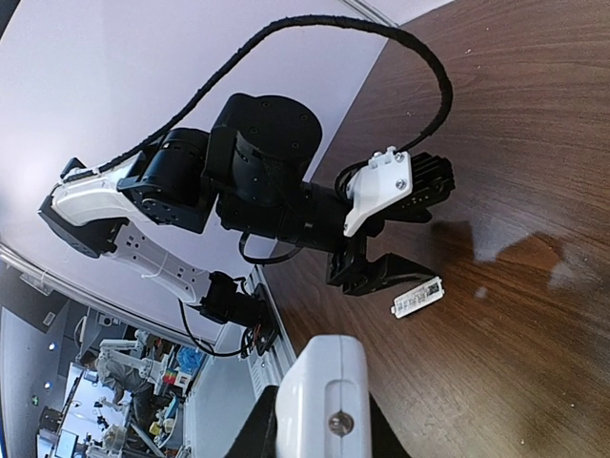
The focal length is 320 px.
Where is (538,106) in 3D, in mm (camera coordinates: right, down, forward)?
(228, -120, 251)

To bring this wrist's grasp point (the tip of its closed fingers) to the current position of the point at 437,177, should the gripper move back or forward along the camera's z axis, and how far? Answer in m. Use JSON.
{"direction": "forward", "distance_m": 0.119}

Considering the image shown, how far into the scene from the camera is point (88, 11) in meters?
0.541

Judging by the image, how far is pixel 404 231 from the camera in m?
0.374

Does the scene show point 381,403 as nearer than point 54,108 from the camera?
Yes

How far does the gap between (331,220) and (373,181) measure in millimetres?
48

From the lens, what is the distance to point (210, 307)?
21.69 inches

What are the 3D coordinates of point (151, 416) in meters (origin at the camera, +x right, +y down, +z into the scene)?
(-1.666, 1.986, 2.715)

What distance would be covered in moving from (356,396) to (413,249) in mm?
304

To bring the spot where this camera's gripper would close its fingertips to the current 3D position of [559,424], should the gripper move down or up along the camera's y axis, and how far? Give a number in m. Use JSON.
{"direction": "down", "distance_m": 0.071}

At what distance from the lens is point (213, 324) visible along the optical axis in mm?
841

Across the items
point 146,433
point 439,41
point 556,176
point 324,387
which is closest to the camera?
point 324,387

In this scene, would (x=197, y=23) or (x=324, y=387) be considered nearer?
(x=324, y=387)

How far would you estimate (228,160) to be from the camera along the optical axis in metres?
0.214

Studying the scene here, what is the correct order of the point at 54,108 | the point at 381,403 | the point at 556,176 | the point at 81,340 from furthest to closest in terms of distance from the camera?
1. the point at 81,340
2. the point at 54,108
3. the point at 381,403
4. the point at 556,176

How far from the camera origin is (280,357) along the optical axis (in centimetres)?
50.5

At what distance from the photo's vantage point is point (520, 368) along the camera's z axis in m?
0.182

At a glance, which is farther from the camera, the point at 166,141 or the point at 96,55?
the point at 96,55

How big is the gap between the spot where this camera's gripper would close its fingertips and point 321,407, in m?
0.039

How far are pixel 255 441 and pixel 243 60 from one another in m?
0.782

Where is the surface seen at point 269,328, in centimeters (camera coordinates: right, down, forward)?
(-7.3, 18.4, 56.6)

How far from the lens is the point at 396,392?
10.78 inches

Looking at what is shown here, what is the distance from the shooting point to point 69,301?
78.7 centimetres

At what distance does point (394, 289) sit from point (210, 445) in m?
0.582

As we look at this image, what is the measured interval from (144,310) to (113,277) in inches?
4.83

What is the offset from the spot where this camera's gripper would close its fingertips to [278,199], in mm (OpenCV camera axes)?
(-24, -74, 142)

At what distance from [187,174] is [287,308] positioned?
378 mm
